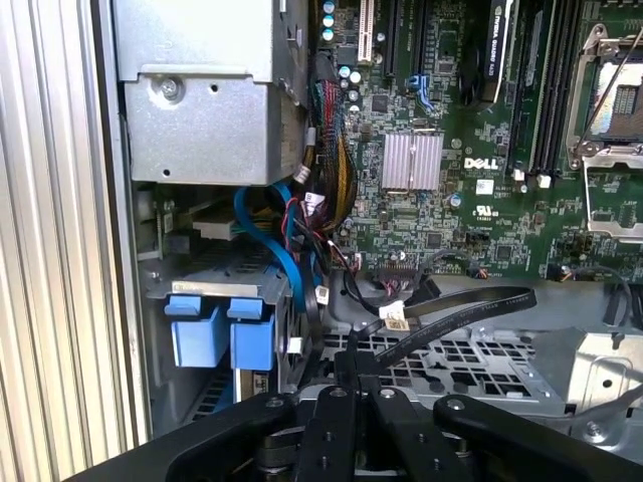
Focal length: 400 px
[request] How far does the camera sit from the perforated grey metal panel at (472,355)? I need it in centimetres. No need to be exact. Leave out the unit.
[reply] 33
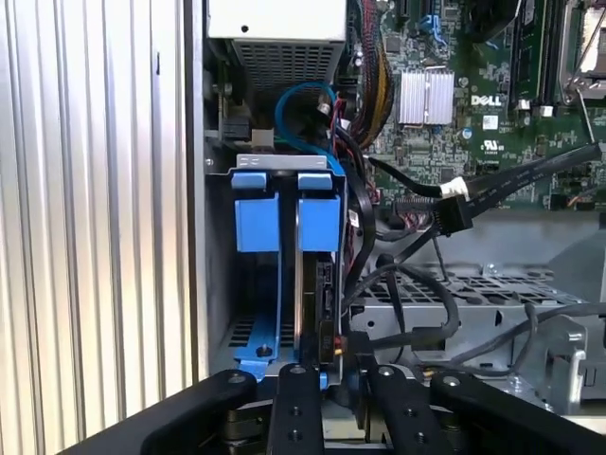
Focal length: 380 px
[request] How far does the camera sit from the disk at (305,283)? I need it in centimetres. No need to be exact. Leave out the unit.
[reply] 20
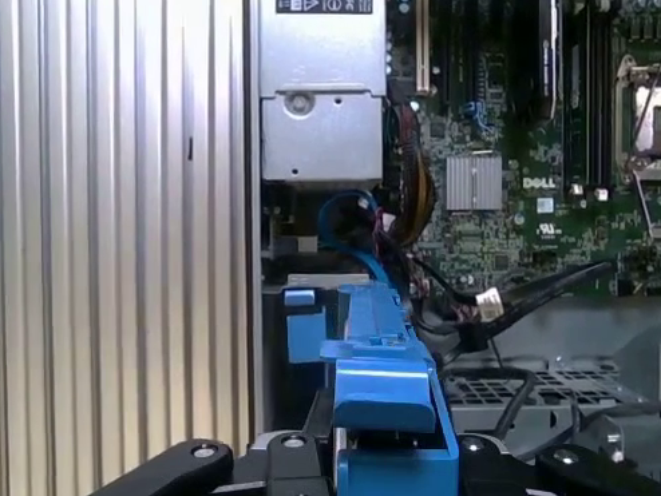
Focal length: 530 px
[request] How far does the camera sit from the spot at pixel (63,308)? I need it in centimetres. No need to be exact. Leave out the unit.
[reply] 44
